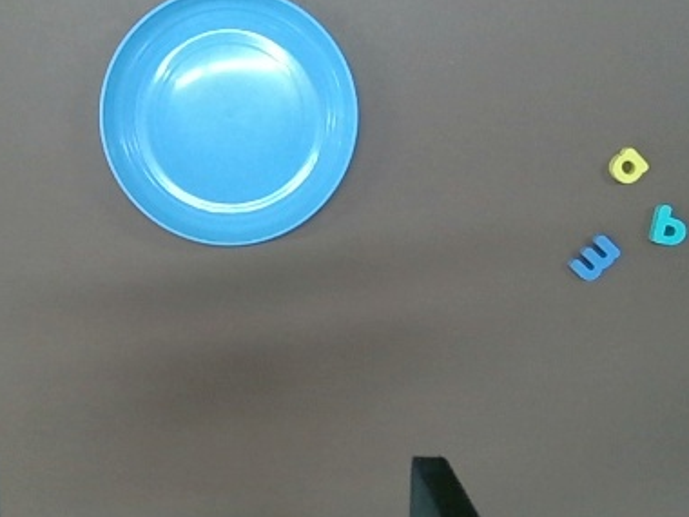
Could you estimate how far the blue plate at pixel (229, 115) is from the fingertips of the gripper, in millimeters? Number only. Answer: 411
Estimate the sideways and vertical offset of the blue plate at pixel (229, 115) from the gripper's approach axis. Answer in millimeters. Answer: left 7 / up 100
